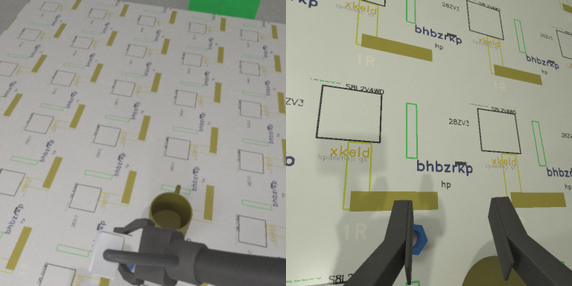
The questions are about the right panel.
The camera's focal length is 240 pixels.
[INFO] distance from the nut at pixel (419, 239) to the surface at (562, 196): 20.6 cm
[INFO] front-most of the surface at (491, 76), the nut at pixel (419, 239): the nut at pixel (419, 239)
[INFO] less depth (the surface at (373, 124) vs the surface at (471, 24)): the surface at (373, 124)
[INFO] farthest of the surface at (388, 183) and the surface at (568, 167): the surface at (568, 167)
